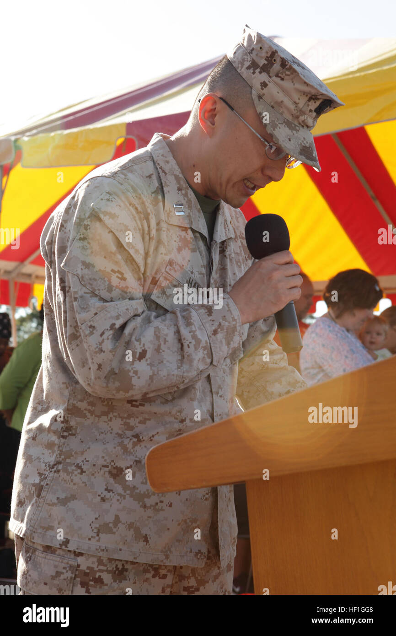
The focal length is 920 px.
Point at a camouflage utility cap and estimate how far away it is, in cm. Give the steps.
Location: (283, 94)
Endpoints: (244, 29), (320, 169)
Span in the image = sqrt((320 - 244)**2 + (169 - 29)**2) = 159 px
True span ~ 22.4 cm
Distance from the camera = focal length * true span / span in the image = 920 * 22.4 / 159 = 129.6 cm
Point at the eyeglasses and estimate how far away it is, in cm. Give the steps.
Location: (270, 147)
Endpoints: (200, 97), (296, 167)
Span in the image = sqrt((296 - 200)**2 + (167 - 97)**2) = 119 px
True span ~ 16.7 cm
Distance from the camera = focal length * true span / span in the image = 920 * 16.7 / 119 = 129.1 cm
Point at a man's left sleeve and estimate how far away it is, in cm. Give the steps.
Location: (264, 369)
Endpoints: (261, 320), (267, 401)
Span in the image = sqrt((267 - 261)**2 + (401 - 320)**2) = 81 px
True span ~ 12.7 cm
Distance from the camera = focal length * true span / span in the image = 920 * 12.7 / 81 = 144.2 cm
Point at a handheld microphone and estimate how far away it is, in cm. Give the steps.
Location: (267, 245)
Endpoints: (261, 214), (293, 352)
Span in the image = sqrt((293 - 261)**2 + (352 - 214)**2) = 142 px
True span ~ 20.9 cm
Distance from the camera = focal length * true span / span in the image = 920 * 20.9 / 142 = 135.4 cm
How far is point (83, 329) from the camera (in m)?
1.148
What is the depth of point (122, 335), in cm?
114.6
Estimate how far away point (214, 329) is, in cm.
118.2
